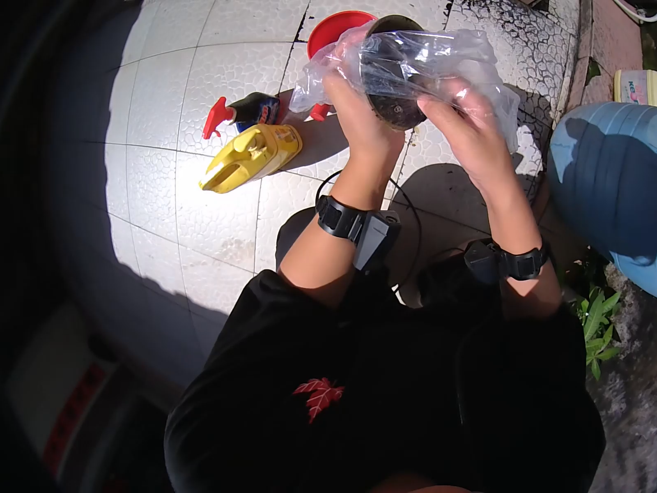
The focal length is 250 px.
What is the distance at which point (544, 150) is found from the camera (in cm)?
50.0

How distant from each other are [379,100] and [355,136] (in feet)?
0.15

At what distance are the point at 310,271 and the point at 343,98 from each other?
7.78 inches

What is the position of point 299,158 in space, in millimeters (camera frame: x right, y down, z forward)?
(-85, -247, 679)

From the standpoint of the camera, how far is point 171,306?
44.55 inches

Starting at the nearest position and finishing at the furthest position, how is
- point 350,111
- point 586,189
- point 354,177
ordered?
point 350,111, point 354,177, point 586,189

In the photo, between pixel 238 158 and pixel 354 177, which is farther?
pixel 238 158

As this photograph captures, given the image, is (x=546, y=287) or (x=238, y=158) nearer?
(x=546, y=287)

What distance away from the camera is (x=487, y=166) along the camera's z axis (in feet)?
0.58

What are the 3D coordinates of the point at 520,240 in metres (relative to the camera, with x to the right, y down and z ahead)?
(0.200, -0.008, 0.209)

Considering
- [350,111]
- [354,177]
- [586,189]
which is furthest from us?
[586,189]

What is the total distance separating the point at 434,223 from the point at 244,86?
71.8 cm

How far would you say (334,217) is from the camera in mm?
268

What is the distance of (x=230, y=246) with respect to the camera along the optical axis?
2.928ft

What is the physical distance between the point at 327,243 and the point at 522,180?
25.52 inches

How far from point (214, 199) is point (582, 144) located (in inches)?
42.40

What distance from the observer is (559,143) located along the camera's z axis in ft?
1.19

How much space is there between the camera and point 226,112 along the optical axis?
454 mm

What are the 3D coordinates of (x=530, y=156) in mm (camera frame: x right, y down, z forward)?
(578, -273, 525)

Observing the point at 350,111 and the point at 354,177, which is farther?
the point at 354,177

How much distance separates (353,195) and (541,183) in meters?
0.67

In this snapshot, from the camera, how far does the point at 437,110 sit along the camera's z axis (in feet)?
0.56

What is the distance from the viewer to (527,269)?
216 millimetres
